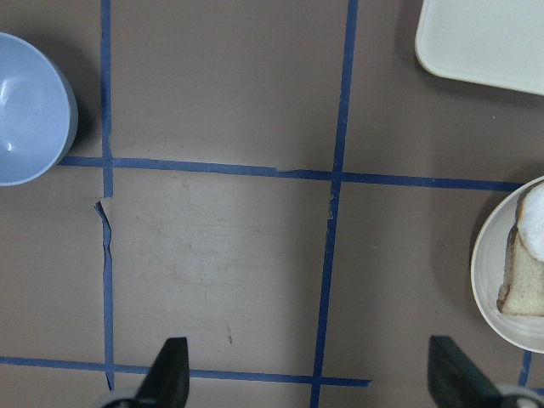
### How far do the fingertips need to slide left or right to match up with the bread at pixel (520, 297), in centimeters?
Right by 24.8 cm.

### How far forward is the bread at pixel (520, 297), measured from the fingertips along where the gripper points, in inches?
Roughly 10.0 in.

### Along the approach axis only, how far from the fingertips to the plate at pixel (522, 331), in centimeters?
Roughly 26.2 cm.

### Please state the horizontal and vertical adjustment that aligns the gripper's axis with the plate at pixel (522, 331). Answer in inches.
Right by 10.1 in, down by 4.3 in.

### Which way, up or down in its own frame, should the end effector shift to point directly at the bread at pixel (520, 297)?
Down.

